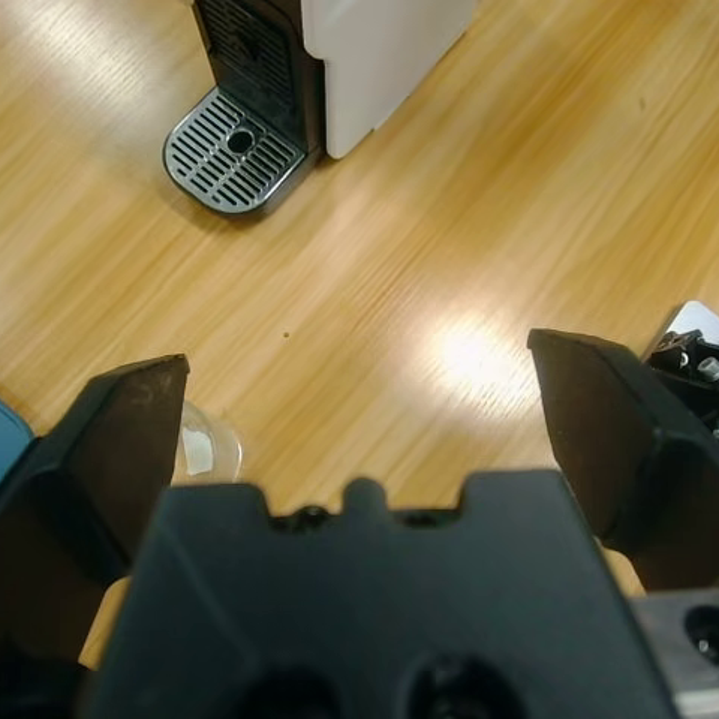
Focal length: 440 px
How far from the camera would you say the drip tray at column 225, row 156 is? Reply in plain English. The drip tray at column 225, row 156 has a depth from the camera of 31.2 centimeters.
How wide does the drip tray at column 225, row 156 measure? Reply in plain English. For the drip tray at column 225, row 156, the width is 8.3 centimeters.
